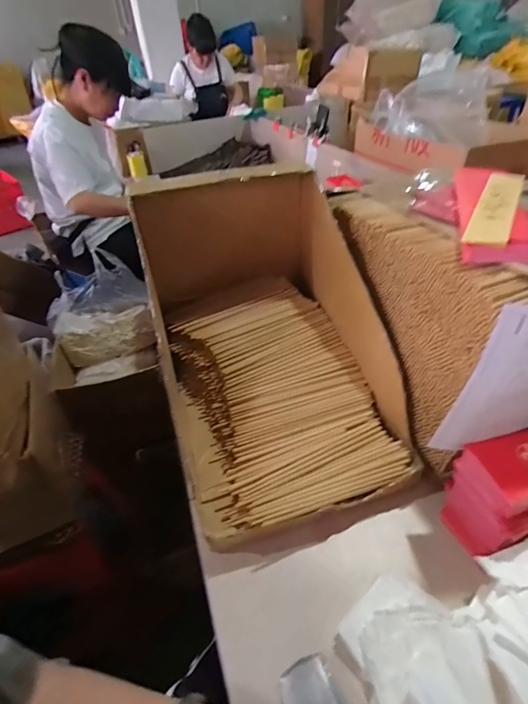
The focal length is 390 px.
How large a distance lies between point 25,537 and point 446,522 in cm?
67.1

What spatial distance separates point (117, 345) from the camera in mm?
1115

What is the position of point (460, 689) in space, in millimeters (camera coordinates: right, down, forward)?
(196, 335, 392)

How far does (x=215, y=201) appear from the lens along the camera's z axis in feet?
2.29

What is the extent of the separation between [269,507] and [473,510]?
253mm

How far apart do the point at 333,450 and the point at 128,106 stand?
1.88 metres

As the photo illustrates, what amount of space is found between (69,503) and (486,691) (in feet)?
2.20

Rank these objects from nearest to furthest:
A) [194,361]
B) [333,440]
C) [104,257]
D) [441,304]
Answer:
[441,304], [333,440], [194,361], [104,257]

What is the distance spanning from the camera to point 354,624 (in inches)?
17.62

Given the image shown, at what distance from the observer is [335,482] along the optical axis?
55.0 centimetres

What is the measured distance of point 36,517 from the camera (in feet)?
2.16

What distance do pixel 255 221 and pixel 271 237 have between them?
5.0cm

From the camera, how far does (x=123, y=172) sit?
182.3cm

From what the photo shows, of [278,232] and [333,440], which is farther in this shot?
[278,232]

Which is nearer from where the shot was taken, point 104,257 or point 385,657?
point 385,657

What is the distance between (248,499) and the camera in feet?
1.76

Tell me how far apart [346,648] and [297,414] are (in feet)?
0.99

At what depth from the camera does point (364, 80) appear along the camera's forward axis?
1978 mm

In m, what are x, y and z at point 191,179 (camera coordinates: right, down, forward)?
(-0.125, -0.299, 0.682)

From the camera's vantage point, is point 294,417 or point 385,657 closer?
point 385,657

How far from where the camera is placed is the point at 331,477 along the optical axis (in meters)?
0.56

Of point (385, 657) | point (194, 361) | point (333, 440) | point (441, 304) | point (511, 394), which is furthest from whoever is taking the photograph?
point (194, 361)

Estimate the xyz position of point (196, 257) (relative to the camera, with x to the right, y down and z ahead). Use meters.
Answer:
(-0.129, -0.179, 0.750)
